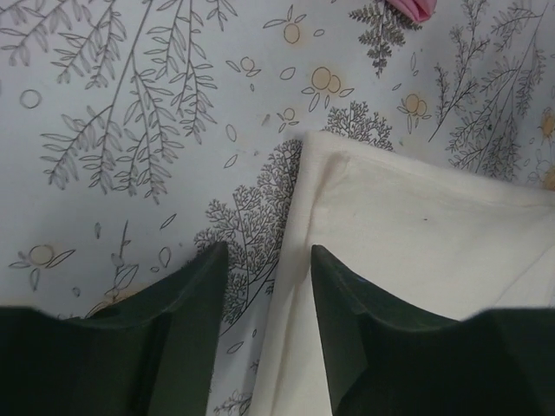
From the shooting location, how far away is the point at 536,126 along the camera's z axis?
0.24 metres

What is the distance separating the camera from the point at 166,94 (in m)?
0.13

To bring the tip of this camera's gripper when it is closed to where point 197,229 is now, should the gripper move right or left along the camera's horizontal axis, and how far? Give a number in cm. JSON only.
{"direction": "left", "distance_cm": 3.0}

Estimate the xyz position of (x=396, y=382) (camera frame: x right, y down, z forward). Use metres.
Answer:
(0.021, 0.029, 0.057)

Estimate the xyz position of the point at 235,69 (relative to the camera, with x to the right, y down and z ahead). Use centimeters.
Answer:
(-1.5, -6.0, 14.4)

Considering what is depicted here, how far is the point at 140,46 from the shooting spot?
0.13 metres

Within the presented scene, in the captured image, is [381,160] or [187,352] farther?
[381,160]

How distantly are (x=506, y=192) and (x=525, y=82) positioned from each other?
7.7 centimetres

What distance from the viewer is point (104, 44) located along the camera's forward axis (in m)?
0.12

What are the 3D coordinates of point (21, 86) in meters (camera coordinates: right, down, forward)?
(-0.085, -0.042, 0.114)

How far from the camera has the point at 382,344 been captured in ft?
0.19

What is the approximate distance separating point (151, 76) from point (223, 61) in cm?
3.0

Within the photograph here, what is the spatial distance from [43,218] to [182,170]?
0.05 m

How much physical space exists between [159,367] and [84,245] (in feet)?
0.27

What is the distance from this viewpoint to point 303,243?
16.3 cm

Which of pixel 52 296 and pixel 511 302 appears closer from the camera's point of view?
pixel 52 296

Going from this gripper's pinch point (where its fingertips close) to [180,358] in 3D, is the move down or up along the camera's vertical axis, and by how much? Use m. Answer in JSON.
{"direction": "down", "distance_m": 0.018}

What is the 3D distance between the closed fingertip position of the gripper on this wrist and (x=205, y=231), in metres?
0.03

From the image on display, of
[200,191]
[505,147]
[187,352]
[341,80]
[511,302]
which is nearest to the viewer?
[187,352]

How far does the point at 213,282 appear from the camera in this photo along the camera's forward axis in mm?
124

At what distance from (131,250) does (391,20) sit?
16.8cm

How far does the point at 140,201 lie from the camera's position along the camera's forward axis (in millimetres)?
135

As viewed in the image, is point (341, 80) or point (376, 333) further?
point (341, 80)

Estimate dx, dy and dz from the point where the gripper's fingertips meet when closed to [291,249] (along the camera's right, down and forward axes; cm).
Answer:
(1.1, 0.0, 1.2)

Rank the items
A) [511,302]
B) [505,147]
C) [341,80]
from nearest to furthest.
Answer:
[341,80], [505,147], [511,302]

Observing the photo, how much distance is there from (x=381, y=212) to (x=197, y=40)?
0.399 ft

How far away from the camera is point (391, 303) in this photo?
0.08 m
